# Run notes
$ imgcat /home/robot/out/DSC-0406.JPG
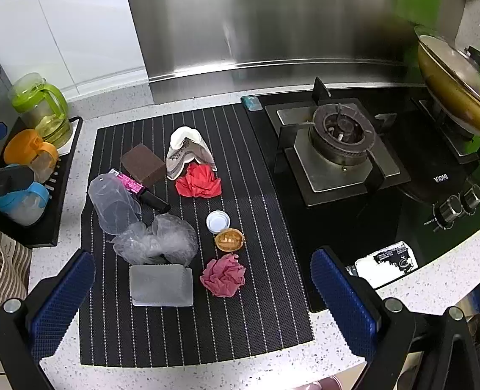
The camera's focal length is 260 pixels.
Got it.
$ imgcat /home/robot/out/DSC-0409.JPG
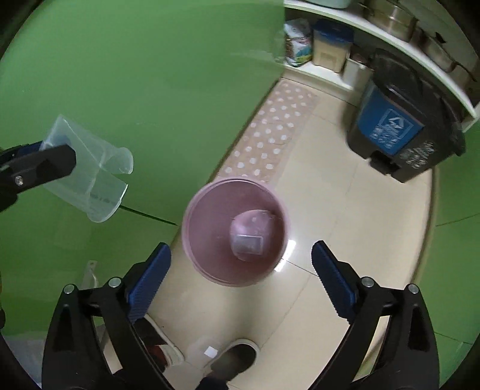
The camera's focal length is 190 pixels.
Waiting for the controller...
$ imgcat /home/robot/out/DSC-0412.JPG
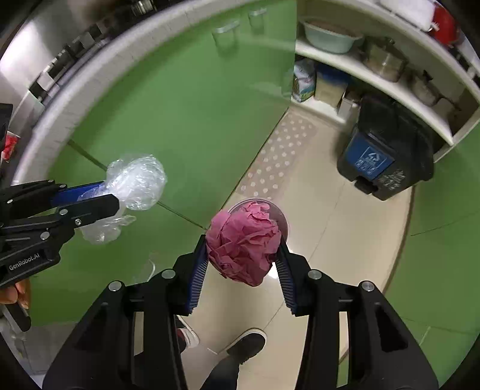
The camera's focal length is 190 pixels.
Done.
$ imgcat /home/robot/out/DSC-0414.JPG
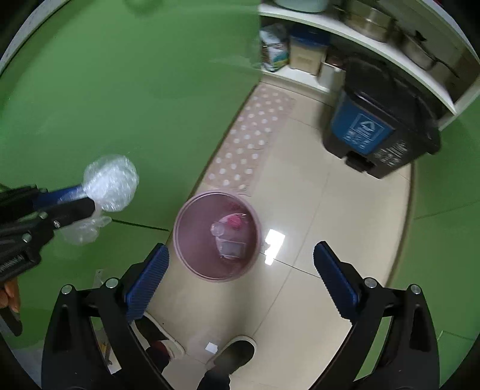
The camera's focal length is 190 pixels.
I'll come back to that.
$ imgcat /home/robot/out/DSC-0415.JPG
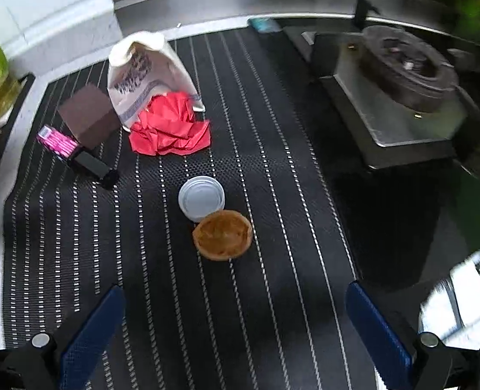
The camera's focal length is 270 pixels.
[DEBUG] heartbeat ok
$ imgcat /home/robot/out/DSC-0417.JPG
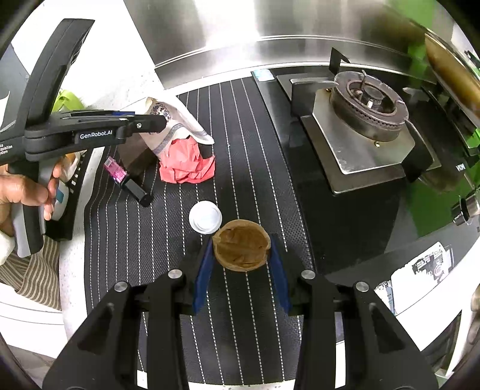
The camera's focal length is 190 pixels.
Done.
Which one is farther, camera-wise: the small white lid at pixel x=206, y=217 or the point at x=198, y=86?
The point at x=198, y=86.
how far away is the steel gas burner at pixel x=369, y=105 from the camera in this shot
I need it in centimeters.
Somewhere near 17.3 cm.
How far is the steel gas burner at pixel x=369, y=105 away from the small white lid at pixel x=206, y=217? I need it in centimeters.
approx 24.1 cm
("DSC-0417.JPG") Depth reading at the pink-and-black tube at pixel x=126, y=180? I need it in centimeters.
Its depth is about 20.2 cm.
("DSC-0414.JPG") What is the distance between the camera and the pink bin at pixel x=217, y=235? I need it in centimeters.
That's 55.5 cm.
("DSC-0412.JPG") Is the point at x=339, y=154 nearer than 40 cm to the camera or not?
Nope
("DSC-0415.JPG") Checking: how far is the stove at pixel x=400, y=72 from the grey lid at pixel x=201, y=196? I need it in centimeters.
Looks like 21.5 cm.
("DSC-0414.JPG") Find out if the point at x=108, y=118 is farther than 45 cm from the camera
Nope
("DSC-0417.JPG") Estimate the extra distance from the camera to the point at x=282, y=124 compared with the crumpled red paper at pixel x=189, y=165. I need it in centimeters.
4.1 cm.
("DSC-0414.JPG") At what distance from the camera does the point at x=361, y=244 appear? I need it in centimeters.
Looks like 61.0 cm.
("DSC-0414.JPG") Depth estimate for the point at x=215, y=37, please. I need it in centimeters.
Looks like 35.2 cm.
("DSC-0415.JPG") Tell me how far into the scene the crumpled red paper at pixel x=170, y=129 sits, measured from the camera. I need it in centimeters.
Around 18.3 cm.
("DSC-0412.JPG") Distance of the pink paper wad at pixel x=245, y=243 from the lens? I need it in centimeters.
About 10.3 cm.
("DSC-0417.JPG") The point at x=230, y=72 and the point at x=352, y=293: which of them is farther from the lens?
The point at x=230, y=72, it's more distant.
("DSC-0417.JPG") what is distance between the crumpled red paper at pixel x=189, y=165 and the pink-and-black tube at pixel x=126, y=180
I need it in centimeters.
approx 9.5 cm
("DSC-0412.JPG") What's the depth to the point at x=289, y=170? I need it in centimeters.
The camera is 89.2 cm from the point at x=289, y=170.
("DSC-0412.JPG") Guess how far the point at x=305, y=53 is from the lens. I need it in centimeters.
Approximately 62.4 cm.
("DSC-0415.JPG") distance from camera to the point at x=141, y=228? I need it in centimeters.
About 18.6 cm from the camera.
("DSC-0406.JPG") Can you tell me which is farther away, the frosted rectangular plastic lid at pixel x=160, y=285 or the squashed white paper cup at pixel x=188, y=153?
The squashed white paper cup, by depth.
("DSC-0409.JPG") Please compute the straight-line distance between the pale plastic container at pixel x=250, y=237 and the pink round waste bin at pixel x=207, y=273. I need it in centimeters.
Somewhere around 19.1 cm.
